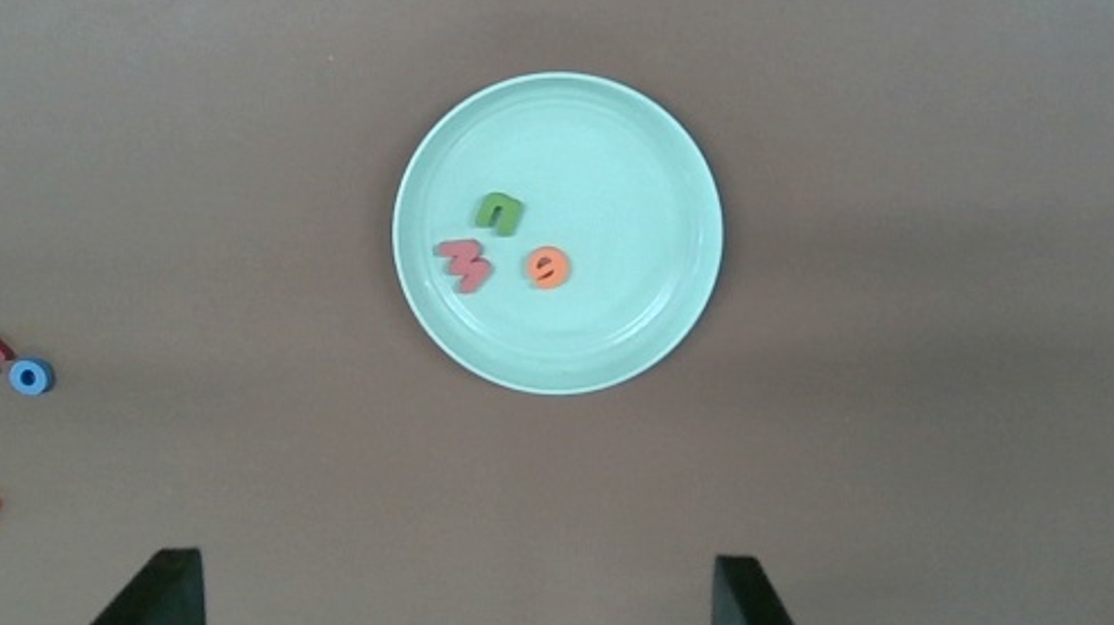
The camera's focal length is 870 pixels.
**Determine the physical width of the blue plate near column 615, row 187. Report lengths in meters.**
0.198 m

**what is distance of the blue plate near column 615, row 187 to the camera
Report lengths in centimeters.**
53.3 cm

